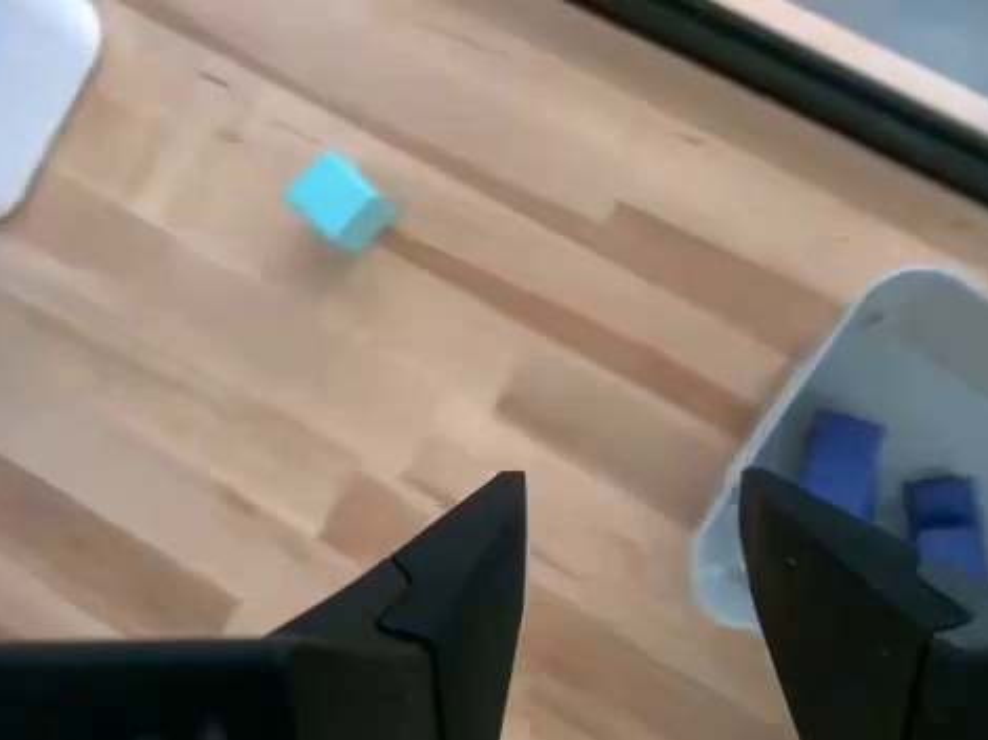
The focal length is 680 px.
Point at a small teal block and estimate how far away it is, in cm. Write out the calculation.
Position in the image: (337, 198)
Opposite edges: (307, 169), (375, 238)
Span in the image = √((375 − 307)² + (238 − 169)²) = 97 px
Physical span ≈ 4.1 cm
Distance = focal length × physical span ÷ span in the image = 680 × 4.1 ÷ 97 = 28.7 cm
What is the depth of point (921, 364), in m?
0.301
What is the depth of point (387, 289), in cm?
32.3
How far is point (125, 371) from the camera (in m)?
0.330
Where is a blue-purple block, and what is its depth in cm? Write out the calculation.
Position in the image: (837, 474)
Opposite edges: (804, 455), (876, 471)
Span in the image = √((876 − 804)² + (471 − 455)²) = 74 px
Physical span ≈ 2.9 cm
Distance = focal length × physical span ÷ span in the image = 680 × 2.9 ÷ 74 = 26.6 cm
